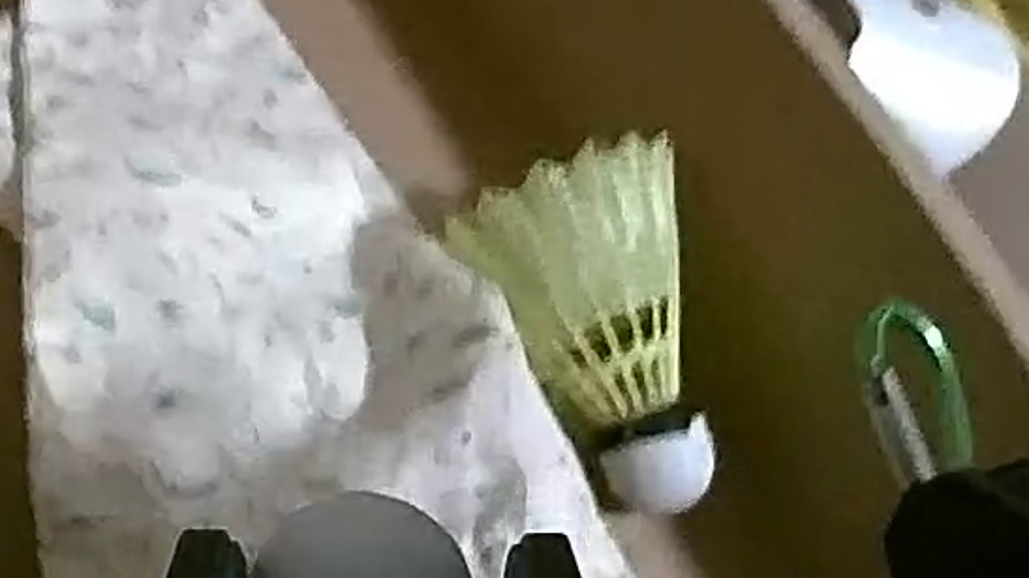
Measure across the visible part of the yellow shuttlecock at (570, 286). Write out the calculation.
Physical span ≈ 7.1 cm
Endpoints: (553, 163), (595, 462)
Span in pixels = √((595 - 553)² + (462 - 163)²) = 302 px
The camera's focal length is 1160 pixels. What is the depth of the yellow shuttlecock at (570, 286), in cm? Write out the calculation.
Depth = focal length × physical span / span in pixels = 1160 × 7.1 / 302 = 27.3 cm
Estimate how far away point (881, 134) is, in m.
0.24
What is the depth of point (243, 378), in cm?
23.8
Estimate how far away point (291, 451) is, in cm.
23.1
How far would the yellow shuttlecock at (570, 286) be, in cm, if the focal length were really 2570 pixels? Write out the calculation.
Depth = focal length × physical span / span in pixels = 2570 × 7.1 / 302 = 60.4 cm
